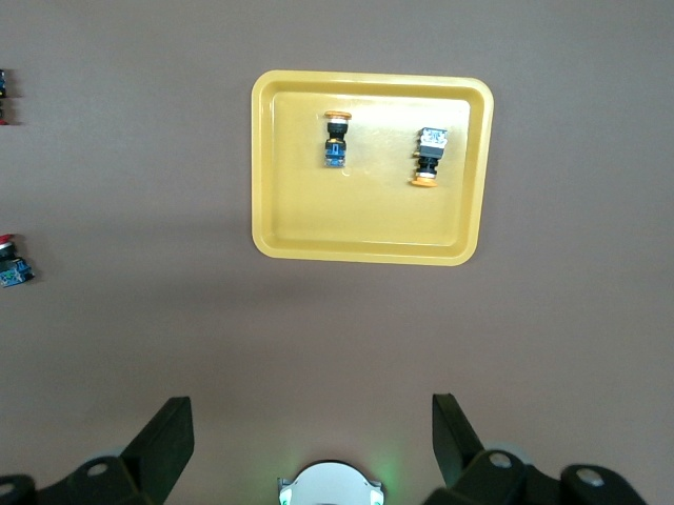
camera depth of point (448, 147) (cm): 59.2
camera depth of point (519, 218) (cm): 61.0
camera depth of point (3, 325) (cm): 68.7
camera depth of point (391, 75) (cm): 55.4
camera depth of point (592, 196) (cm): 59.8
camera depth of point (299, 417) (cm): 70.4
